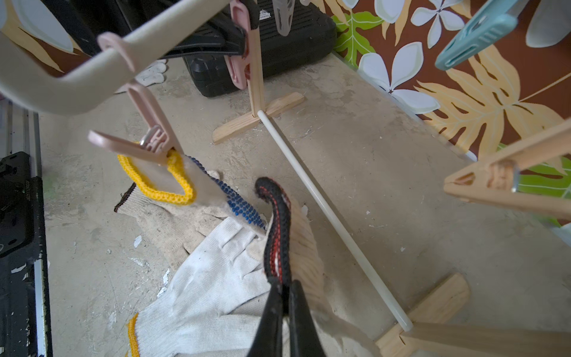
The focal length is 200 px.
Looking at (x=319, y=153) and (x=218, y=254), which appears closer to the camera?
(x=218, y=254)

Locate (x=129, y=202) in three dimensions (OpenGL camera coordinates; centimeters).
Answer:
(-27.0, -4.0, -34.8)

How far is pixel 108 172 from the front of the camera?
15.13 inches

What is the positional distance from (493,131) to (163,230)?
1.985 ft

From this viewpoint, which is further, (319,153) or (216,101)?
(216,101)

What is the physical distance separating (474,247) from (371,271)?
0.180m

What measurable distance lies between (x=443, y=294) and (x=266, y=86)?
0.499 metres

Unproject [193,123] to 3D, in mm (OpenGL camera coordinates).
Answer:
(-200, 112, -441)

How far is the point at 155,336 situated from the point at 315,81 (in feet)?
1.756

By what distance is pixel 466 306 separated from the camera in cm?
28.0

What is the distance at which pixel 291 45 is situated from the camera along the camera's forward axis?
46.3 centimetres

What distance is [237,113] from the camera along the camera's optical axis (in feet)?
1.490

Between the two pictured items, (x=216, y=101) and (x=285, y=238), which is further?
(x=216, y=101)

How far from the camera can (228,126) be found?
42.2 cm

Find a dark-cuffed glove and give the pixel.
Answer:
(306, 247)

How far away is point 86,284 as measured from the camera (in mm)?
297

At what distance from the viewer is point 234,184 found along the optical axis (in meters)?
0.371

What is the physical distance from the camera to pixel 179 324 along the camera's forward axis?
0.811 feet
